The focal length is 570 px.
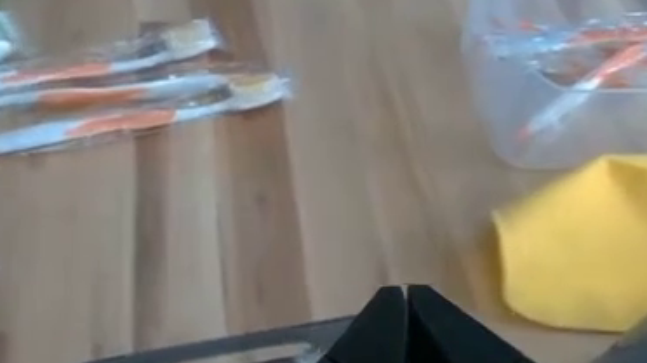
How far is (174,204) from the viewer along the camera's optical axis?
315 millimetres

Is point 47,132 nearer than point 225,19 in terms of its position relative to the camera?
Yes

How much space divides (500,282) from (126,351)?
0.643 ft

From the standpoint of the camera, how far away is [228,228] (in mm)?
310

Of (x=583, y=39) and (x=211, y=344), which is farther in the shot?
(x=583, y=39)

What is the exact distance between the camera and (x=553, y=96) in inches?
13.09

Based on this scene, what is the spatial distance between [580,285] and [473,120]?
0.127 m

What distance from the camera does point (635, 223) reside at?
312 mm

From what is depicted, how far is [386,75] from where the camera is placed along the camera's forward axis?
381mm

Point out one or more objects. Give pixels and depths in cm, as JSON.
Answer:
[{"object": "table", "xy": [70, 226], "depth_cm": 30.3}]

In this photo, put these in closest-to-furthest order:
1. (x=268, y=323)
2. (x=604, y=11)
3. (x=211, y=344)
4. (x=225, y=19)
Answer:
(x=211, y=344), (x=268, y=323), (x=225, y=19), (x=604, y=11)

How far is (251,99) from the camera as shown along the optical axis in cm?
35.8

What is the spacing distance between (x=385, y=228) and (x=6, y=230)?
200 millimetres

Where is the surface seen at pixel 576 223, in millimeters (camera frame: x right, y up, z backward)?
(137, -23, -296)

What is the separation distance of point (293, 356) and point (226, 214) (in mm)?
129

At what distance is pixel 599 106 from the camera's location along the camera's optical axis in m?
0.354

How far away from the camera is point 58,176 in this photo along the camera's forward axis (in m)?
0.319

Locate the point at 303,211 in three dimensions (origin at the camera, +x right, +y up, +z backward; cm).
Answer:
(-1.1, -1.7, -31.9)
